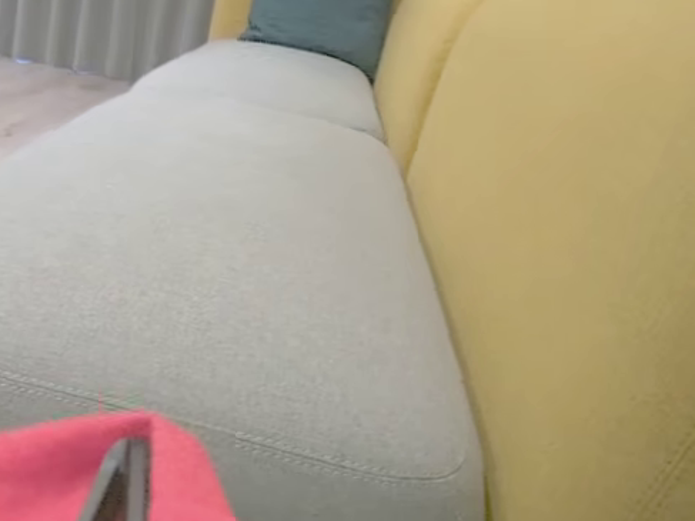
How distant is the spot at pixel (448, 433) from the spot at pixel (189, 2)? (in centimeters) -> The distance is about 332 cm.
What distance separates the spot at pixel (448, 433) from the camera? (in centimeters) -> 53 cm, roughly.
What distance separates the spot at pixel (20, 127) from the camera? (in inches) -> I'd say 91 in.
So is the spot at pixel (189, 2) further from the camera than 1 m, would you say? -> Yep
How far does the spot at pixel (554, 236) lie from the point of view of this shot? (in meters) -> Its depth is about 0.63 m.
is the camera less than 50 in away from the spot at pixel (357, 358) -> Yep
